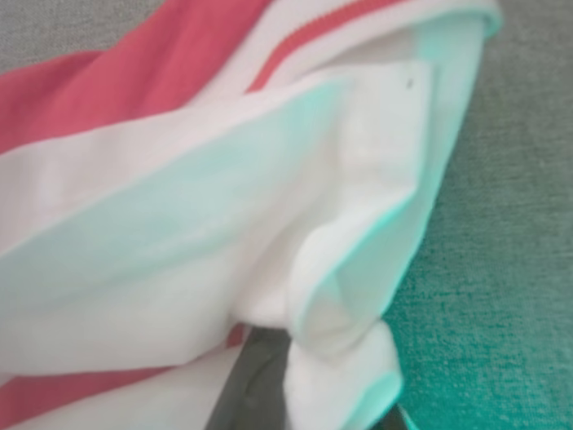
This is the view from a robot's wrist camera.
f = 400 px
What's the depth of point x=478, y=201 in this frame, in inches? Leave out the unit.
3.8
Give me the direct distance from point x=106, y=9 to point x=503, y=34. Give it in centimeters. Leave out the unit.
12.5
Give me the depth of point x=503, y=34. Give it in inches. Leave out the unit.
4.2
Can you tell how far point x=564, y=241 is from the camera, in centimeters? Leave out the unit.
8.9
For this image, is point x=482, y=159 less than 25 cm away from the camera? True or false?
True.
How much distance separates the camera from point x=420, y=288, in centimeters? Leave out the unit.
9.3
